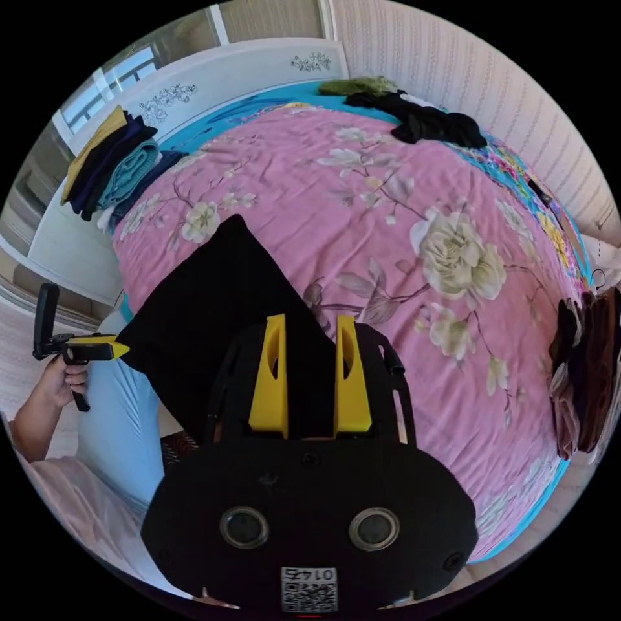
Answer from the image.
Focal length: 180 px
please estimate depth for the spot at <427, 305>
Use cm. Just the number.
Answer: 20.6
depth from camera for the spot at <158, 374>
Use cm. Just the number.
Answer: 19.7
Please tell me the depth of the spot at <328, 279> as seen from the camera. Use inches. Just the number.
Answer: 8.9
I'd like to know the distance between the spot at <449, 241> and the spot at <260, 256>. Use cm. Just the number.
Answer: 30.1
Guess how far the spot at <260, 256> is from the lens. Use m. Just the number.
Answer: 0.234
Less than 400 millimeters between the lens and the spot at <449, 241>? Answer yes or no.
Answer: yes
